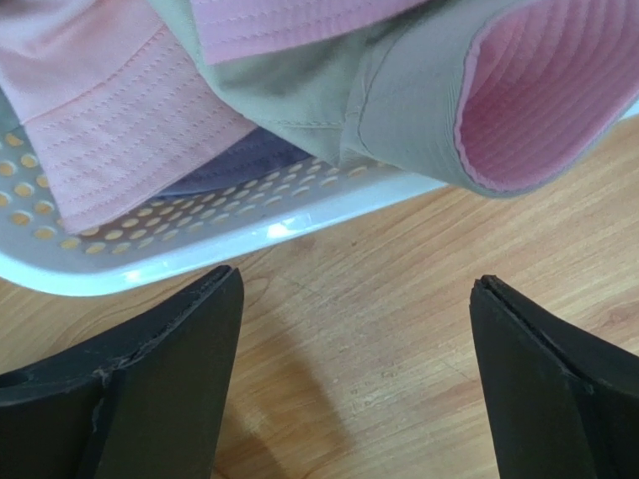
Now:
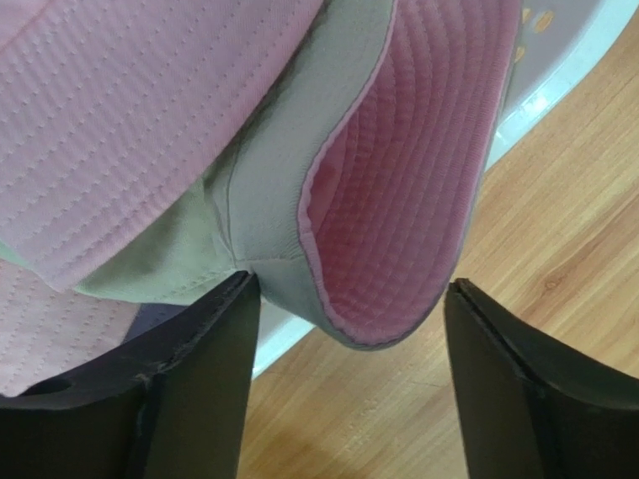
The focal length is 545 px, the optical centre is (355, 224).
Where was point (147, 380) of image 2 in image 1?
on the gripper
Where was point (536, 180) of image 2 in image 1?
out of view
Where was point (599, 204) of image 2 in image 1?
out of view
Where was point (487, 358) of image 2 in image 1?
on the gripper
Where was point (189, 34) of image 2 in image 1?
out of view
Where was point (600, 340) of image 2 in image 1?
out of view
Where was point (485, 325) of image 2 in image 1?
on the gripper
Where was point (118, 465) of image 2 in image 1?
on the gripper
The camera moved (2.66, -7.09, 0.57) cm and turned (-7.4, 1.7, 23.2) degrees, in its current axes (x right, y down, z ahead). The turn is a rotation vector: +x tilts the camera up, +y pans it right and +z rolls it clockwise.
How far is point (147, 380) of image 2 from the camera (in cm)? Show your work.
In image 1: it moves with the camera, so can't triangulate
Depth ≈ 7.8 cm
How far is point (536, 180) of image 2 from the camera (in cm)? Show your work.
In image 1: out of view, so can't triangulate
Depth ≈ 24.5 cm
